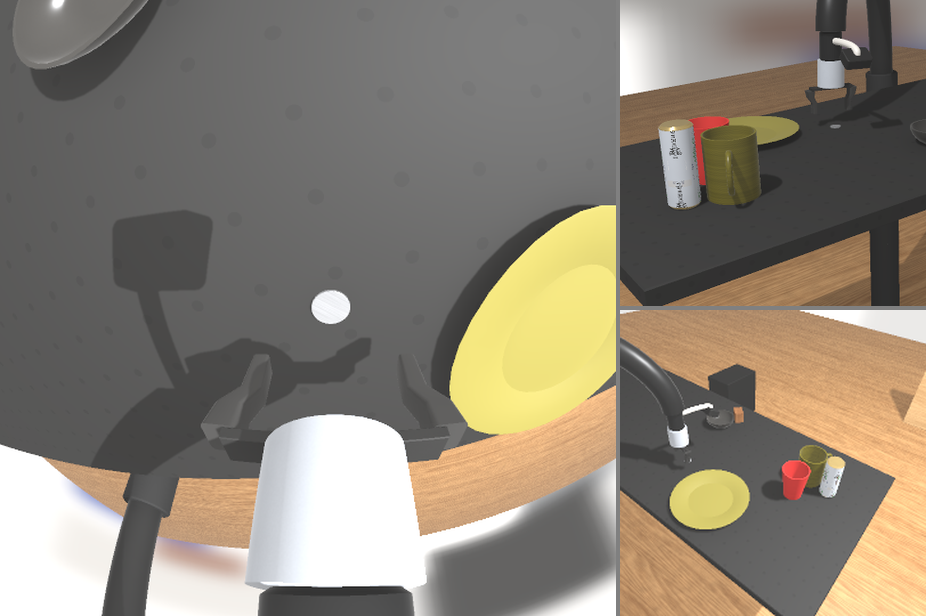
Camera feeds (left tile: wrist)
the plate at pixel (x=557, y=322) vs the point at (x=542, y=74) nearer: the point at (x=542, y=74)
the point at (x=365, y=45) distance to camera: 10 cm
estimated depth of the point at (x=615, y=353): 18 cm
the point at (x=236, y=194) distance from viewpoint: 14 cm
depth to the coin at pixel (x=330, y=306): 18 cm
